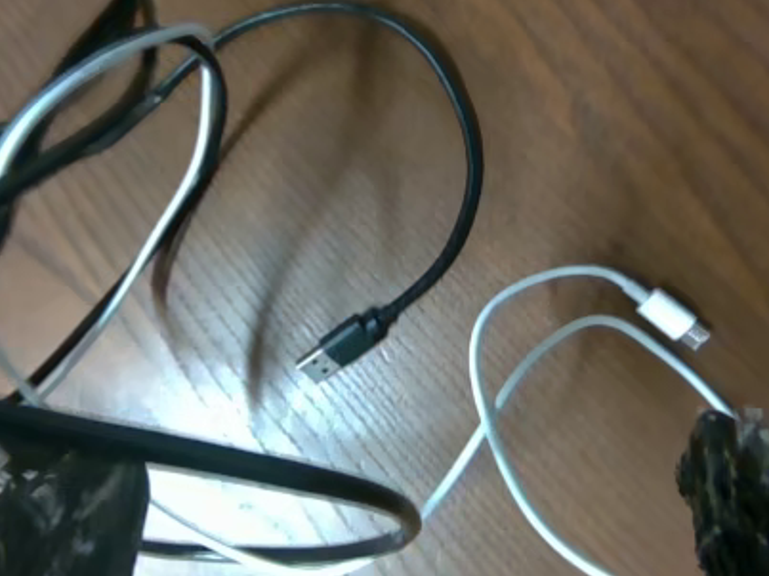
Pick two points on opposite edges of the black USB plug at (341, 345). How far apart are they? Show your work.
True size ≈ 3.8 cm
Edges: (302, 372), (381, 319)
Apparent size = √((381 - 302)² + (372 - 319)²) = 95 px
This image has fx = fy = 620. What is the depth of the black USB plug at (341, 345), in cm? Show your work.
Depth = focal length · true size / apparent size = 620 · 3.8 / 95 = 24.8 cm
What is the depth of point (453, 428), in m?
0.230
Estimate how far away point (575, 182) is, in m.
0.225
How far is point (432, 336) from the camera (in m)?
0.233
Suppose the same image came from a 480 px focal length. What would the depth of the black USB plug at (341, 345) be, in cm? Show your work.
Depth = focal length · true size / apparent size = 480 · 3.8 / 95 = 19.2 cm
